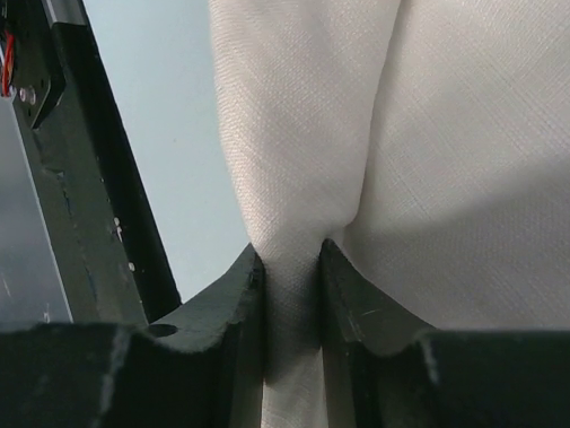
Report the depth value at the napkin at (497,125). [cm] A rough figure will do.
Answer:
11 centimetres.
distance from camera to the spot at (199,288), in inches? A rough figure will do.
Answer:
Depth: 9 inches.
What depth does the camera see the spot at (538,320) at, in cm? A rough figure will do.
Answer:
Somewhere near 11 centimetres.
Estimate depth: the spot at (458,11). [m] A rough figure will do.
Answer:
I'd estimate 0.11 metres.
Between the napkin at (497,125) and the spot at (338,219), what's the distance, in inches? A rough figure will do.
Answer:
~2 inches
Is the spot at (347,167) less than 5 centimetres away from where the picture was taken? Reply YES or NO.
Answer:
NO
